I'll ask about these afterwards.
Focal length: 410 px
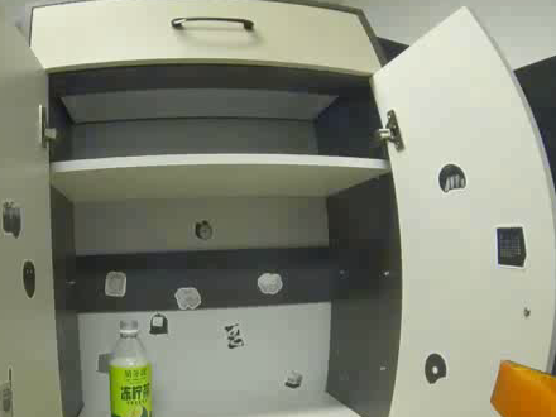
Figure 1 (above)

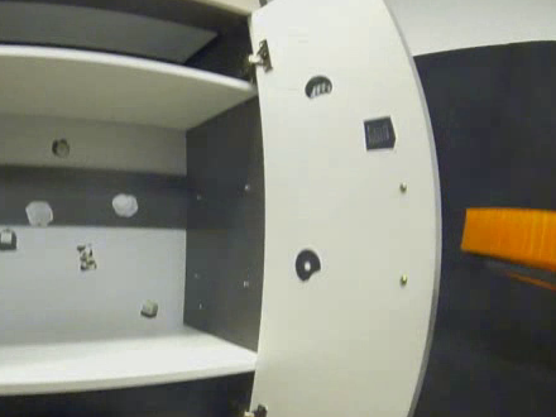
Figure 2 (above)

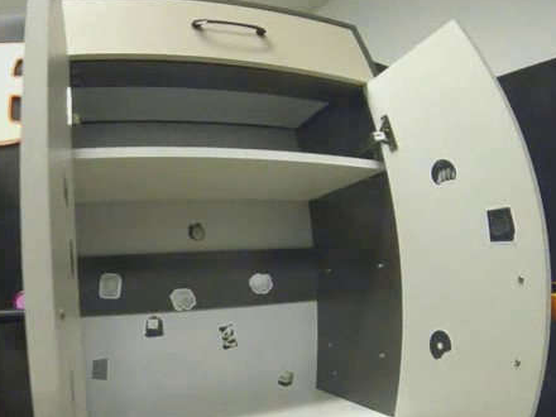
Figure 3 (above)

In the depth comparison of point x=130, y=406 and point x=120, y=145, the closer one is point x=130, y=406.
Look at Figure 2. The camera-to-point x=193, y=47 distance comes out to 73.4 cm.
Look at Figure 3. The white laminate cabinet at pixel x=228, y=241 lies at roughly 77.1 cm from the camera.
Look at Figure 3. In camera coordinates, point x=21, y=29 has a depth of 73.4 cm.
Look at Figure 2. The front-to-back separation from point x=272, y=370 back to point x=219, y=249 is 16.8 cm.
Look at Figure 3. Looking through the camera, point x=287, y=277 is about 81.1 cm away.
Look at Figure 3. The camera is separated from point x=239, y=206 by 80.4 cm.
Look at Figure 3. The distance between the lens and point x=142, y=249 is 68.4 cm.
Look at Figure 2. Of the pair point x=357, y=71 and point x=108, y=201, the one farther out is point x=108, y=201.
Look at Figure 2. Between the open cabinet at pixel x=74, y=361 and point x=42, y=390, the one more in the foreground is point x=42, y=390.
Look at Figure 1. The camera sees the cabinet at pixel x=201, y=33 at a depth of 51.8 cm.
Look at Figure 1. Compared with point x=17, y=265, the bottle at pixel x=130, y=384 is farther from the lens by 18.0 cm.
